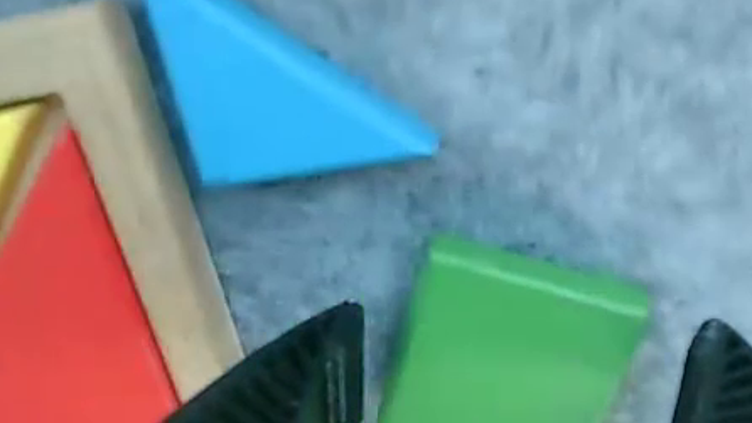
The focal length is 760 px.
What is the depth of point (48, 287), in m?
0.115
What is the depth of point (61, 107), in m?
0.107
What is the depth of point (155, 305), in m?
0.117
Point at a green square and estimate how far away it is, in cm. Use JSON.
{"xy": [516, 351], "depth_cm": 11.5}
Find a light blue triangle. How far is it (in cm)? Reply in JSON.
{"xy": [265, 98], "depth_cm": 10.3}
